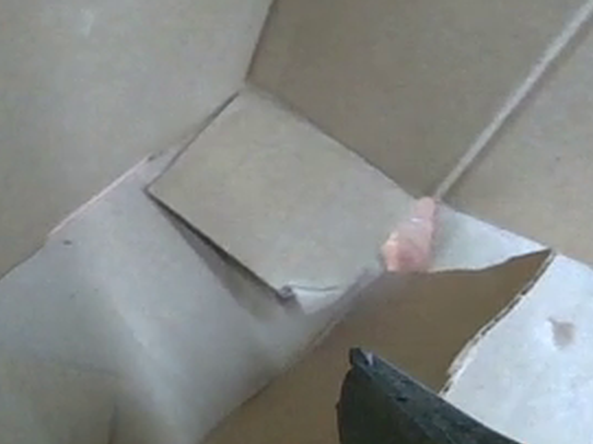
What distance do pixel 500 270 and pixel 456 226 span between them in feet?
0.081

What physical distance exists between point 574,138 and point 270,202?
61 mm

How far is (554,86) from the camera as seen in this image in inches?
7.08

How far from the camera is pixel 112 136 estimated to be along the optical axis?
177 millimetres

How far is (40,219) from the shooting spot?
0.177m

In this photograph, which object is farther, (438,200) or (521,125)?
(438,200)

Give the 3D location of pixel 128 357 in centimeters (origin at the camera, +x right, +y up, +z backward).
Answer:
(-3.4, -2.7, -18.8)

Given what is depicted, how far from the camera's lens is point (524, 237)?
0.214 m

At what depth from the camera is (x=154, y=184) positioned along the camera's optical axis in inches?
7.83

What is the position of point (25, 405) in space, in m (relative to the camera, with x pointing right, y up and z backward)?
(-0.052, -0.035, -0.176)

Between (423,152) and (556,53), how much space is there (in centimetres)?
3.9

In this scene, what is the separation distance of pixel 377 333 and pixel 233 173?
45 millimetres

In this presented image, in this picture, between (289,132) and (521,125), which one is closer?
(521,125)

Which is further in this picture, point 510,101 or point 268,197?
point 268,197

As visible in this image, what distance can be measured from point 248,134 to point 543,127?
6.1 cm

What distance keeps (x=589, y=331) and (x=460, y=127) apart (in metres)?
0.069

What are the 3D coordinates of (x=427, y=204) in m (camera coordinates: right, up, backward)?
(0.029, 0.004, -0.225)

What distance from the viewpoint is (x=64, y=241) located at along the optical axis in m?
0.187

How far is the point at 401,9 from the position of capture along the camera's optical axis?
18.2cm

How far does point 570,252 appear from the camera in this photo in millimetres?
212

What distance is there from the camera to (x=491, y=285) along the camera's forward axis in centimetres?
19.7
